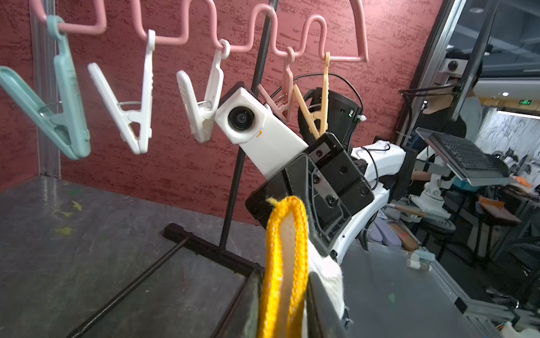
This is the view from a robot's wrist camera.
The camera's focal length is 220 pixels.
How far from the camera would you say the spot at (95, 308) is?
Approx. 41.3cm
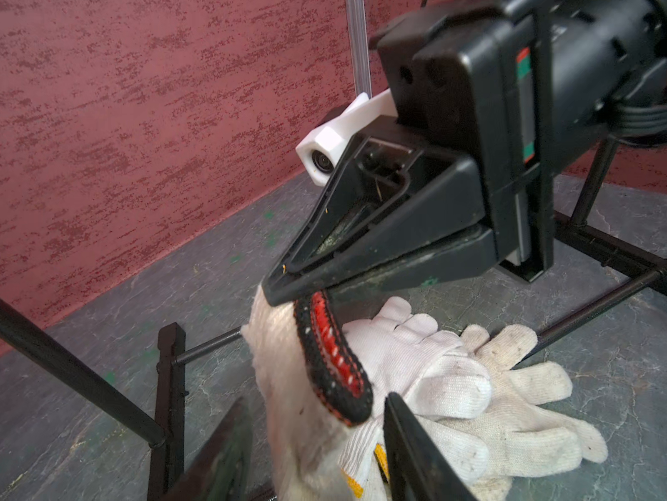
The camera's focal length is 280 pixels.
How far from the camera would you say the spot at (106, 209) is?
Approx. 50.0cm
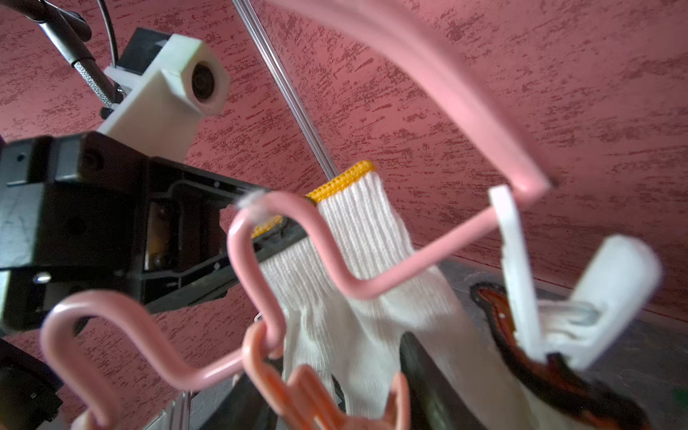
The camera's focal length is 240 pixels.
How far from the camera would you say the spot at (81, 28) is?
Approx. 22.8cm
